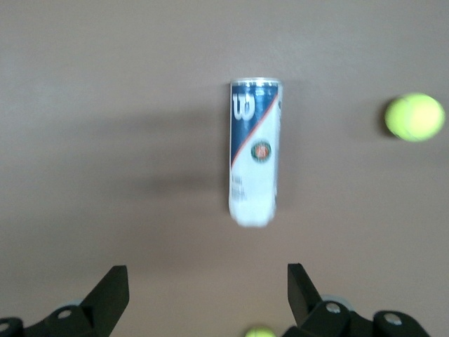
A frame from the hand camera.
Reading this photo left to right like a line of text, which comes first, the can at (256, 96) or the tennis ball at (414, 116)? The can.
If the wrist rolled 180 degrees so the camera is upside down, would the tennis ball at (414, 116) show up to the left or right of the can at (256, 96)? Left.
